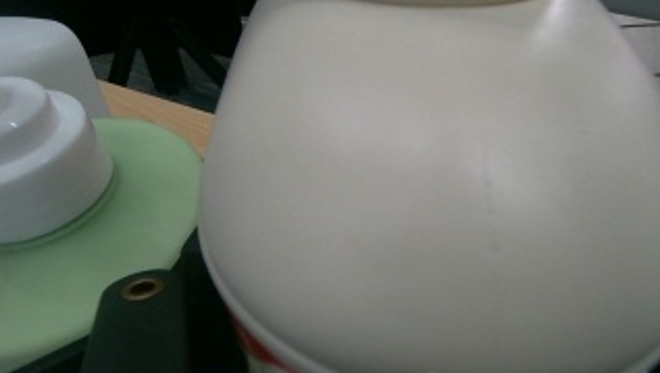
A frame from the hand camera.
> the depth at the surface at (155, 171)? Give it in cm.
Its depth is about 12.7 centimetres.
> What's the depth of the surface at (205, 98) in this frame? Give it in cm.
Roughly 152.2 centimetres from the viewpoint.
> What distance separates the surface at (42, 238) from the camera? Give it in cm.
11.0 centimetres, roughly.
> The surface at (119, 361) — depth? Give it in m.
Depth: 0.066 metres.
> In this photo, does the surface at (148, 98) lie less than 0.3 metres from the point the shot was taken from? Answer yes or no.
no
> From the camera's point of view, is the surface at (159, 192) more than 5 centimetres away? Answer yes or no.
yes
